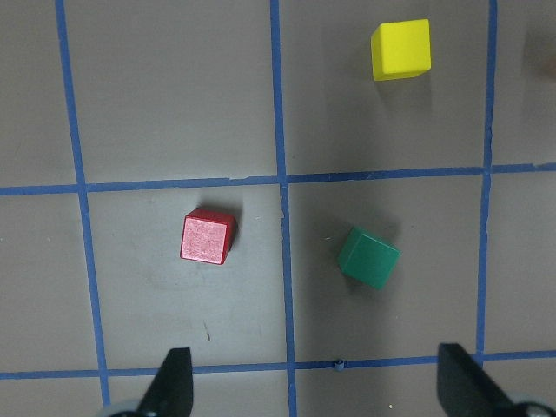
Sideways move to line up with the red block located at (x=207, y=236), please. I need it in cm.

left by 9.3 cm

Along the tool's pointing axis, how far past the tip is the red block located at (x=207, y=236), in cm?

27.4 cm

